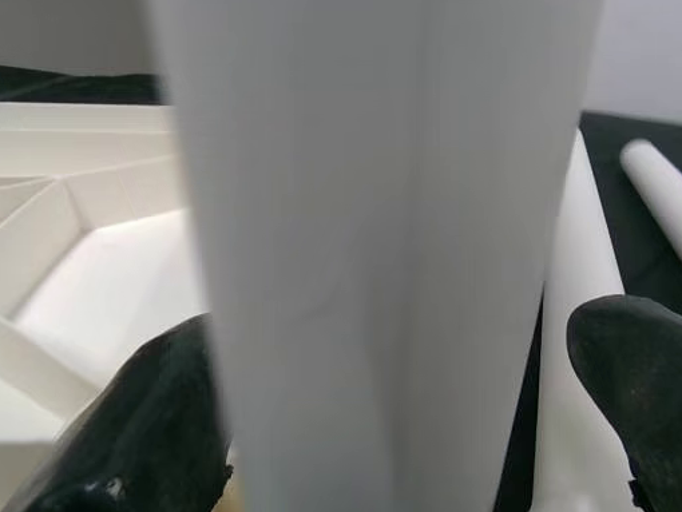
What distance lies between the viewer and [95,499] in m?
0.059

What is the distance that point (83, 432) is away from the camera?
0.219 feet

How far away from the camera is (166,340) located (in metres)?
0.080

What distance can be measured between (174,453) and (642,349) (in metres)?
0.066

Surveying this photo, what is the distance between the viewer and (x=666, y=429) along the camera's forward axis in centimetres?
7.0

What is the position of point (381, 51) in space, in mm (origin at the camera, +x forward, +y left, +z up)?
(66, -5, 25)

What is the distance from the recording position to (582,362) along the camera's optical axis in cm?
9.3

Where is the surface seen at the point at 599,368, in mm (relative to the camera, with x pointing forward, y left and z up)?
(87, -43, -19)

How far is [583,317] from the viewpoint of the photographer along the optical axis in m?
0.094

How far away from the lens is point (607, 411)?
0.087 m

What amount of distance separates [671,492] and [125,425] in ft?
0.227

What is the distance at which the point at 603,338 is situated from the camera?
8.6cm

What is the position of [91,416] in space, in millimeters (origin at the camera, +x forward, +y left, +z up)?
(70, 32, -20)

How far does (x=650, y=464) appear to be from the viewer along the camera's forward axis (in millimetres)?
72
